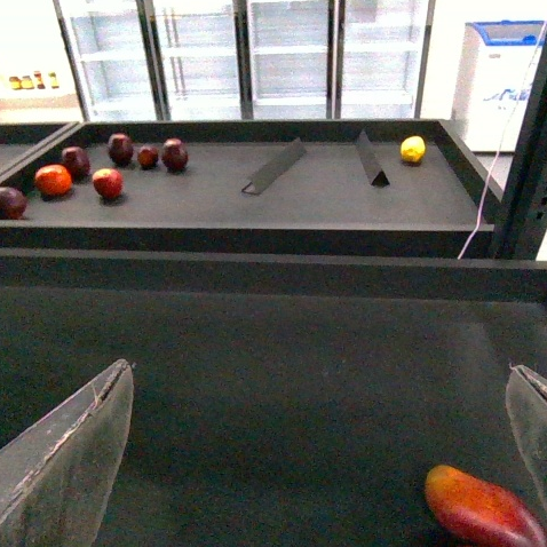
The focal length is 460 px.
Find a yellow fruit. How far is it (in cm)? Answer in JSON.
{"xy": [412, 150], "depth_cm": 131.3}
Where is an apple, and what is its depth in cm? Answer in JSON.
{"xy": [477, 506], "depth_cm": 44.1}
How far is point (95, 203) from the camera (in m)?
1.149
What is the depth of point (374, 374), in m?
0.650
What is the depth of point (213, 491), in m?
0.507
